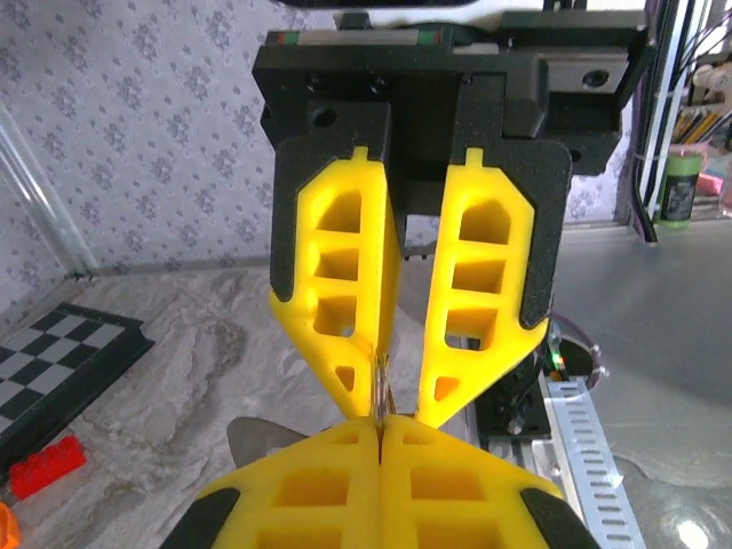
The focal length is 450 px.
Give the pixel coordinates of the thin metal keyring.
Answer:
(383, 383)

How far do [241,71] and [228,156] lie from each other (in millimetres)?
140

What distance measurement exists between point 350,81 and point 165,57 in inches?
27.33

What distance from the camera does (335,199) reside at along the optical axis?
0.109m

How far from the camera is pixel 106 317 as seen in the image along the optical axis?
2.097 feet

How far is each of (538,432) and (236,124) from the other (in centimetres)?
61.5

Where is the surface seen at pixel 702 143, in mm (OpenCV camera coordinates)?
(497, -198, 665)

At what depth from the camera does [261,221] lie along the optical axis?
32.02 inches

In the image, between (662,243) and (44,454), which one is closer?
(44,454)

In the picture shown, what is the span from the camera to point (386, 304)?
4.60 inches

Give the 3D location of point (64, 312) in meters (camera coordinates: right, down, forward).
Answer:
(-0.459, 0.056, 0.664)

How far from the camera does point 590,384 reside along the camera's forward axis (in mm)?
479

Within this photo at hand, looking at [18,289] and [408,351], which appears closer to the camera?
[408,351]

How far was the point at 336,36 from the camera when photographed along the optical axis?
0.371 feet

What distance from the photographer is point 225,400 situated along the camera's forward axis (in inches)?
20.99

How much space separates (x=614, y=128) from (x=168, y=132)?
757mm

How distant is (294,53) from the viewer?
112 millimetres
